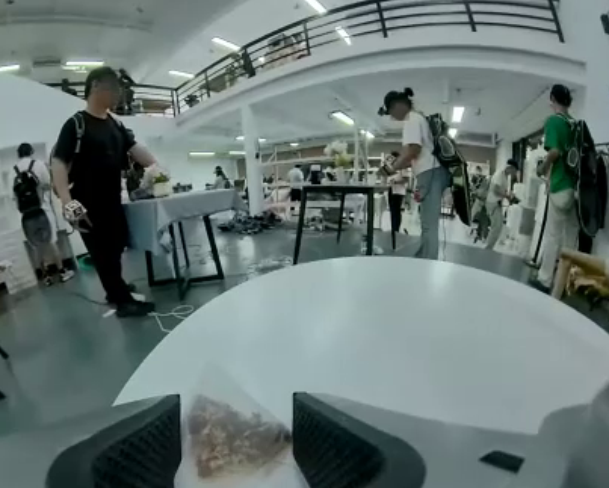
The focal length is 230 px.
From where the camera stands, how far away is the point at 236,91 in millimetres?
4579

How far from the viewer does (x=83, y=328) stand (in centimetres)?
107.2

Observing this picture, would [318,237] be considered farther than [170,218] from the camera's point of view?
Yes

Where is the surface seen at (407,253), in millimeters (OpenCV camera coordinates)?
(1332, 91, 3020)

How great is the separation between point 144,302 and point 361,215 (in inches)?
171.54

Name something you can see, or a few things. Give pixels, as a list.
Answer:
- small clear bag [233, 435]

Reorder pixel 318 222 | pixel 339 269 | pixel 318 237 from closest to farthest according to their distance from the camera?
pixel 339 269 → pixel 318 237 → pixel 318 222

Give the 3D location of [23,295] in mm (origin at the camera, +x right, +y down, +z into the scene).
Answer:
(-3292, 471, 1369)

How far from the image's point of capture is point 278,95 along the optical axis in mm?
4418

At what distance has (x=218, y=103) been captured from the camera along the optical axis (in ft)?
16.203

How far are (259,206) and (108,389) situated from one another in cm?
479.0

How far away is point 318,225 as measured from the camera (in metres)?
4.215

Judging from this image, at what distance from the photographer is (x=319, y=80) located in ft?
12.996

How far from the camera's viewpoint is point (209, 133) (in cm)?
609.0

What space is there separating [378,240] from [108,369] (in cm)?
362.3

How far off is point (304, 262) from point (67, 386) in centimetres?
233.1

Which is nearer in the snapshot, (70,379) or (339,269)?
(339,269)

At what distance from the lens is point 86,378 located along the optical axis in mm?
697
